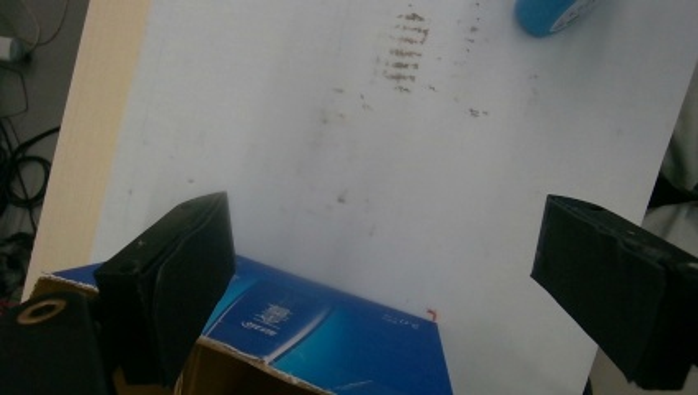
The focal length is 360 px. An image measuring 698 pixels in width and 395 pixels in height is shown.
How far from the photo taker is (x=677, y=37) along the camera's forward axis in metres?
0.295

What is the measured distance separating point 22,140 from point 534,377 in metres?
1.484

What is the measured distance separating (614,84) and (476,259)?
19.0 centimetres

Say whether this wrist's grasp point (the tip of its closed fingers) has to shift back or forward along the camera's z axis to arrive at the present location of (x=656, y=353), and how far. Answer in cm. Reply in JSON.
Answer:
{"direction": "back", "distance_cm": 5.1}

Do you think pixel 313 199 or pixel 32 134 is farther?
pixel 32 134

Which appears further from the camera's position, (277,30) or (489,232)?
(277,30)

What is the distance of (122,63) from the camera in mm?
380

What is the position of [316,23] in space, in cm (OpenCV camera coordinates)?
(-2.9, -16.5, 33.7)

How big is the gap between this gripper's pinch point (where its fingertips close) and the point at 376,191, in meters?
0.220

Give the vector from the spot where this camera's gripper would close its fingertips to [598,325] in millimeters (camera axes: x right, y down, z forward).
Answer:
(41, 20, -39)

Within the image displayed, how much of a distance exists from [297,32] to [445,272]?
266 millimetres

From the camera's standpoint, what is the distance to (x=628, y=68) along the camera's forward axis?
0.301 m

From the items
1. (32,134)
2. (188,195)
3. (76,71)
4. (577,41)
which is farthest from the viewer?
(32,134)

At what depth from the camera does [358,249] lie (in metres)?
0.335

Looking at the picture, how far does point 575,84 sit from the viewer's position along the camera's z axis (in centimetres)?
30.6

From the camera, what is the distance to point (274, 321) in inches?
9.18

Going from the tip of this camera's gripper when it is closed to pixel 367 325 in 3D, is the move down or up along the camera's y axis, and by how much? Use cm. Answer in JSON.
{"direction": "down", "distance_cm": 9.2}

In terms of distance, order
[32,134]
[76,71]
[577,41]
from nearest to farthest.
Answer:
[577,41] < [76,71] < [32,134]

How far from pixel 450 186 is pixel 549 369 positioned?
18.4 cm

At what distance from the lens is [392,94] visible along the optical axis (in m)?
0.328

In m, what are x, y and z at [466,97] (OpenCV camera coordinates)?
(0.107, -0.089, 0.319)

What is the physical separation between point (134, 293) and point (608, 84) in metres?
0.373

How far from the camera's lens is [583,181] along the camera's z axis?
0.307m

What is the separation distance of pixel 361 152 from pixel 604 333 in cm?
27.3

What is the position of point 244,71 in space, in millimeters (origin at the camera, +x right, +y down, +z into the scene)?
(-101, -123, 349)

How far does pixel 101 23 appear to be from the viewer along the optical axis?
385mm

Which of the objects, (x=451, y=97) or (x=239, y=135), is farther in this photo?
(x=239, y=135)
